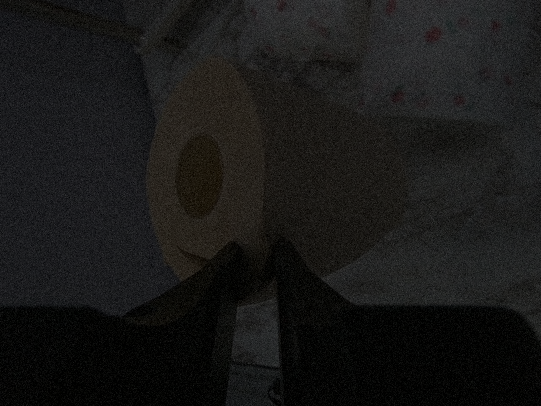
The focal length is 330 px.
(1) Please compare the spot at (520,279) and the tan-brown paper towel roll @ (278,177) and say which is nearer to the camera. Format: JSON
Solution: {"estimate": "tan-brown paper towel roll @ (278,177)"}
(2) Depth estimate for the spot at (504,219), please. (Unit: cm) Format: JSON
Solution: {"estimate_cm": 28.0}
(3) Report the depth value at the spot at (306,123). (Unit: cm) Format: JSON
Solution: {"estimate_cm": 14.3}
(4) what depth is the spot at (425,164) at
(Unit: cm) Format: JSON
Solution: {"estimate_cm": 31.6}
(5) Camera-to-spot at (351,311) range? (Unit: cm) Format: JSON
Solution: {"estimate_cm": 3.4}
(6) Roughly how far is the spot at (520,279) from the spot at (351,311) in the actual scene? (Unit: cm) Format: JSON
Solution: {"estimate_cm": 32.1}
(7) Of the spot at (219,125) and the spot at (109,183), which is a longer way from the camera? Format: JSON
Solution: {"estimate": "spot at (109,183)"}
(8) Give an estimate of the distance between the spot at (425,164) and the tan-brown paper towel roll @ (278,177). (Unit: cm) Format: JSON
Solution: {"estimate_cm": 23.8}
